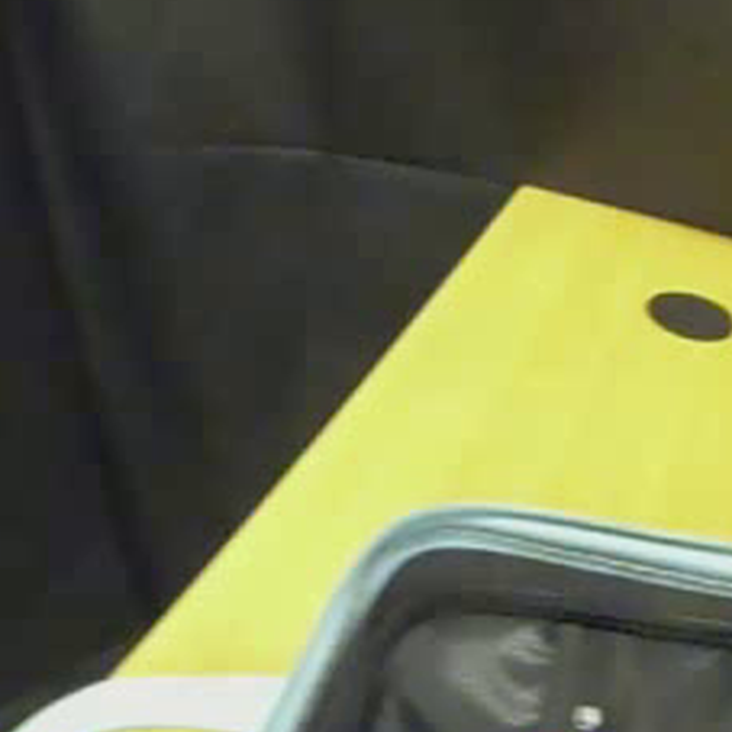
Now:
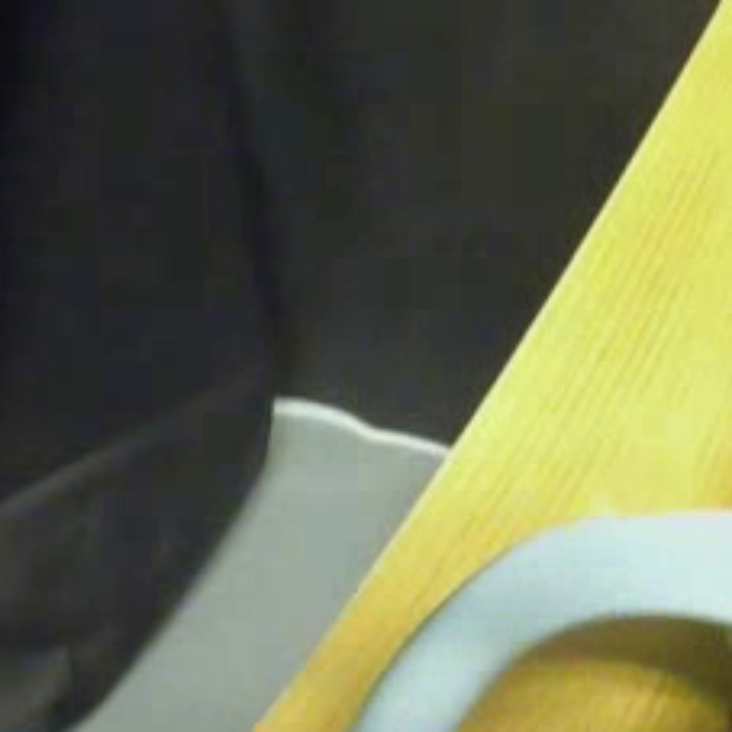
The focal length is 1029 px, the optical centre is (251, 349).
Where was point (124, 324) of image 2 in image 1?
[9, 593]
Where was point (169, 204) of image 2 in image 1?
[41, 492]
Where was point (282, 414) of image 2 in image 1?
hidden
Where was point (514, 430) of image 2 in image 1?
[181, 644]
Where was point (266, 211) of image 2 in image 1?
[131, 493]
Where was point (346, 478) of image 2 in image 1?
hidden
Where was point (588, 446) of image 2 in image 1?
[232, 652]
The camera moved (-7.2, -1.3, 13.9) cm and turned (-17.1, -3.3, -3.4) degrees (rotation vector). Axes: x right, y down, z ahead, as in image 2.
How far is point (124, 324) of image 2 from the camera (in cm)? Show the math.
Match in image 1: (9, 593)
Lens distortion: too large to triangulate
Depth by eye ≈ 76.7 cm
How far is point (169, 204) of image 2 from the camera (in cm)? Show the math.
Match in image 1: (41, 492)
Lens distortion: too large to triangulate
Depth by eye ≈ 74.6 cm
